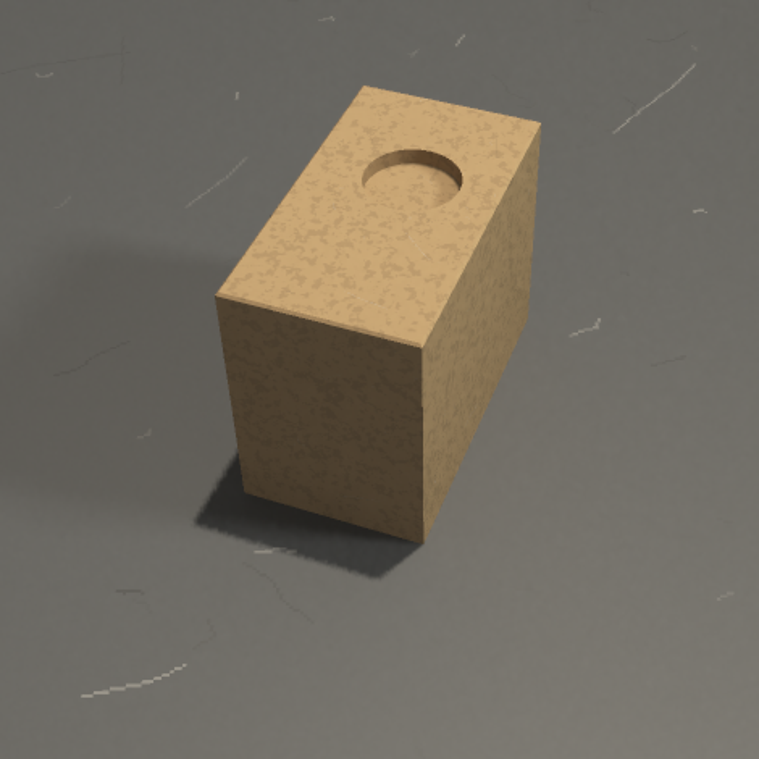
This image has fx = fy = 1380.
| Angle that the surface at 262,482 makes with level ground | 90 degrees |
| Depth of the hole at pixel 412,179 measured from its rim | 0.3 centimeters |
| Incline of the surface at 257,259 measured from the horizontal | 0 degrees |
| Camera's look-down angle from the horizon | 45 degrees |
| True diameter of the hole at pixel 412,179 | 1.8 centimeters |
